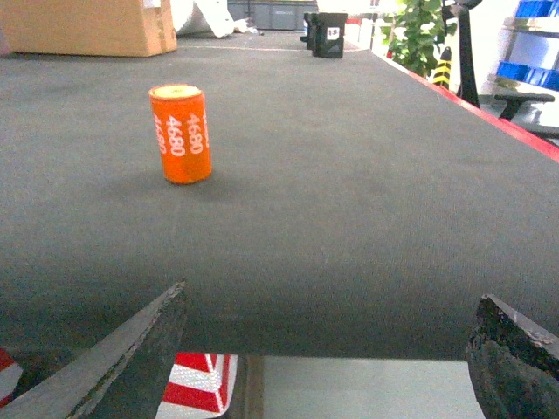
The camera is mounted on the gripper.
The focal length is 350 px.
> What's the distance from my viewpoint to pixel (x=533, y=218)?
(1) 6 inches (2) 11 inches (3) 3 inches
2
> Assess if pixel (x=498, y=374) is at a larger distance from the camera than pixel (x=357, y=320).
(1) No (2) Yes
1
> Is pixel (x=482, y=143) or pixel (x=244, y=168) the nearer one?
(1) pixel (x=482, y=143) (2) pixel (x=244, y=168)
2
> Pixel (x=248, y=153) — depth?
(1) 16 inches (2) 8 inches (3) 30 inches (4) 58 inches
1
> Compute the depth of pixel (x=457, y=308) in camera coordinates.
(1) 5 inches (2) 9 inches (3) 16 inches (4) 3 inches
2
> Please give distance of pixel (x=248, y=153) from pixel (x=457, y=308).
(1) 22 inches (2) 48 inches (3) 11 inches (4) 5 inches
3
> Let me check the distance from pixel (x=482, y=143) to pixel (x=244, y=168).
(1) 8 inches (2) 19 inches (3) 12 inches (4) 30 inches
3
